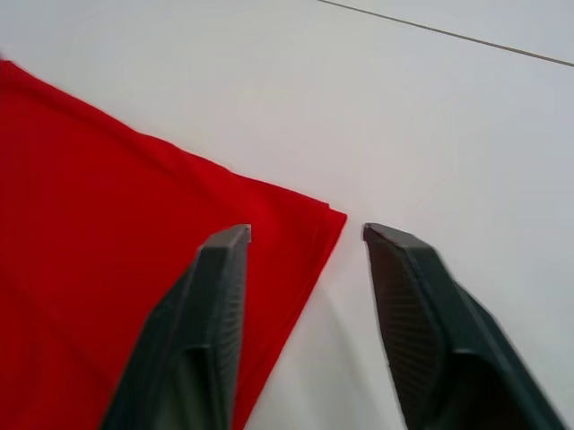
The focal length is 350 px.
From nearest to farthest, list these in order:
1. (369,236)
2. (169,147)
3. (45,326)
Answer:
(369,236) → (45,326) → (169,147)

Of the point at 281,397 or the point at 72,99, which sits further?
the point at 72,99

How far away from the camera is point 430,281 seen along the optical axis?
0.215ft

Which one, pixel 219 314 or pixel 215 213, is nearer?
pixel 219 314

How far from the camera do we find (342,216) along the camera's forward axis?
0.508ft

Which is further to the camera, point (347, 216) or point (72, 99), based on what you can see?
point (72, 99)

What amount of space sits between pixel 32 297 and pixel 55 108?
0.446 ft

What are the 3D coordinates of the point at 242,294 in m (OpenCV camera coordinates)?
(-0.012, 0.021, 0.090)

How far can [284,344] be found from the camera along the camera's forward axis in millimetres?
129

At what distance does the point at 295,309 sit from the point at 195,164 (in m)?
0.09

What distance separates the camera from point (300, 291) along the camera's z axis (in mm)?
139

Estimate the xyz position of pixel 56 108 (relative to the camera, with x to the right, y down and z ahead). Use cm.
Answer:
(-14.7, -6.6, 22.0)

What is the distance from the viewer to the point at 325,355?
125 millimetres

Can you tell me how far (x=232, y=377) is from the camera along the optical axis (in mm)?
70

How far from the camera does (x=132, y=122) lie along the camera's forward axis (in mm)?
221

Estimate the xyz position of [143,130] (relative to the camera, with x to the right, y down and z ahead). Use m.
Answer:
(-0.088, -0.051, 0.214)

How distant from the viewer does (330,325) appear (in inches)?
5.15

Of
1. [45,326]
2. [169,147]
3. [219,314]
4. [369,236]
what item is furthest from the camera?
[169,147]

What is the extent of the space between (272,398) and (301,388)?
0.01 m

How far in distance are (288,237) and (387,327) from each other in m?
0.07

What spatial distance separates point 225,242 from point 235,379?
2.9cm

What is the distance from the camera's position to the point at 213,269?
2.71 inches

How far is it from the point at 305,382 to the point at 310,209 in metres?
0.07
